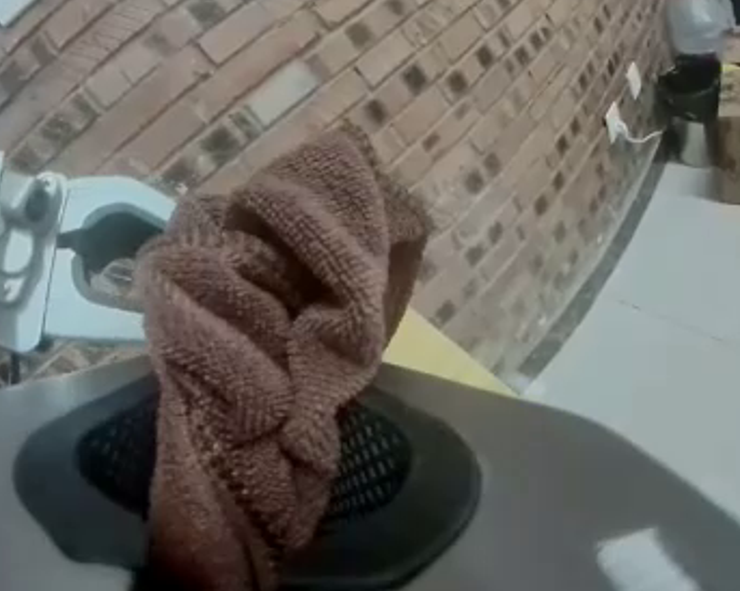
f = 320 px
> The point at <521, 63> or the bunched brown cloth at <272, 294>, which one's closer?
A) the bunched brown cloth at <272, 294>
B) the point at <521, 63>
A) the bunched brown cloth at <272, 294>
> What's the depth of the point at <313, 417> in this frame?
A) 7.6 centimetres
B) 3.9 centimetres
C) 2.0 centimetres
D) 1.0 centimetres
A) 7.6 centimetres
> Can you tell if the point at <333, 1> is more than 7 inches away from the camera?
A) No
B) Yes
B) Yes
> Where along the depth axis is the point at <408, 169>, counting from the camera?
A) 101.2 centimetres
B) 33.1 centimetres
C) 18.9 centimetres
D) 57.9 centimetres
D) 57.9 centimetres
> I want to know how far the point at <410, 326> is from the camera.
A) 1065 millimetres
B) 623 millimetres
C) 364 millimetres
C) 364 millimetres
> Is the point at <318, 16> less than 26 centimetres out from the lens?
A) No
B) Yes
A) No
